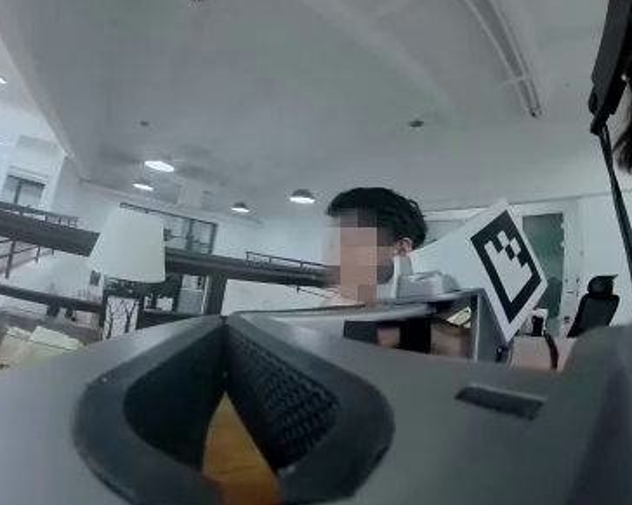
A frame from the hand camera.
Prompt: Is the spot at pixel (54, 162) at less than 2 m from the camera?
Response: No.

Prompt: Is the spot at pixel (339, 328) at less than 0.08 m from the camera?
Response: No.

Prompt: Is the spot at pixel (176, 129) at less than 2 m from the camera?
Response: No.

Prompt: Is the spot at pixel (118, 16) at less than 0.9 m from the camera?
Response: No.

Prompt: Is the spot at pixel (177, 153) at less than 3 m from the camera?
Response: No.

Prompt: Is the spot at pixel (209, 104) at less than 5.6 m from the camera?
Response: Yes.

